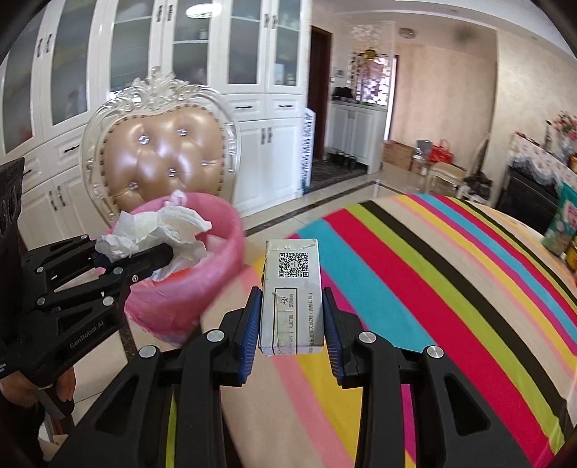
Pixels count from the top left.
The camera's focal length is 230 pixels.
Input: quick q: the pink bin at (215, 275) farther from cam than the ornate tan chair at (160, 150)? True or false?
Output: False.
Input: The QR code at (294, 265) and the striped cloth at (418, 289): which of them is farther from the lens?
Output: The striped cloth.
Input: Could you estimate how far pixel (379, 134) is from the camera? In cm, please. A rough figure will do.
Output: Approx. 280 centimetres.
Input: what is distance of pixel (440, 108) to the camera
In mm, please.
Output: Approx. 2715 millimetres.
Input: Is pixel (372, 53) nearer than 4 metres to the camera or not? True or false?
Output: True.
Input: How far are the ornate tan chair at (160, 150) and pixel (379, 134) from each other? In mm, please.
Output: Approx. 3018 millimetres.
